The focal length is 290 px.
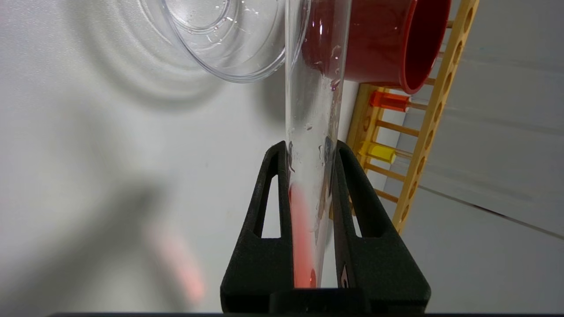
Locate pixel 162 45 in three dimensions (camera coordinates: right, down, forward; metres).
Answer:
(-0.062, -0.059, 0.145)

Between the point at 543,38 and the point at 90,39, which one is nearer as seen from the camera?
the point at 90,39

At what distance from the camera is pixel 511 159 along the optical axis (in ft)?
1.390

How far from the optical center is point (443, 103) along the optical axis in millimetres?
299

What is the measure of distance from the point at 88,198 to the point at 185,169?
0.182 feet

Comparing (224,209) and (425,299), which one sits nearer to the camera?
(425,299)

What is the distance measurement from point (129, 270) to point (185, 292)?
6.0 centimetres

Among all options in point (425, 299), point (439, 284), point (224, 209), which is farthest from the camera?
point (439, 284)

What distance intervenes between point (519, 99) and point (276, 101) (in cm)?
39.2

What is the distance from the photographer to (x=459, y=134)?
462 millimetres

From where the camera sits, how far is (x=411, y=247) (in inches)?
20.99

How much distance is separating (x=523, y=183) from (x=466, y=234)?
0.115 metres

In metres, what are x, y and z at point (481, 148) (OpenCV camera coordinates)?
(0.309, -0.021, 0.445)

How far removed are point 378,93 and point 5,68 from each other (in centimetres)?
31.3

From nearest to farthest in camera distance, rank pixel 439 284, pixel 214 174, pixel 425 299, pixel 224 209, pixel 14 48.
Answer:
pixel 425 299 < pixel 14 48 < pixel 214 174 < pixel 224 209 < pixel 439 284

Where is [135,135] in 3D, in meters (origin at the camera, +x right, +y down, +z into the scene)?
(-0.077, -0.014, 0.149)

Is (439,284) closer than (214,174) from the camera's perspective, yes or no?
No

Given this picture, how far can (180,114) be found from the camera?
166 mm

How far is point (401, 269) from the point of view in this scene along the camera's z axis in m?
0.080

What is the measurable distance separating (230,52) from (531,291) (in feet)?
1.781

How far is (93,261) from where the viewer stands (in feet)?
0.496

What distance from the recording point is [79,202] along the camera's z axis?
13.7 centimetres

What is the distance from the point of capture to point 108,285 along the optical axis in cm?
16.3
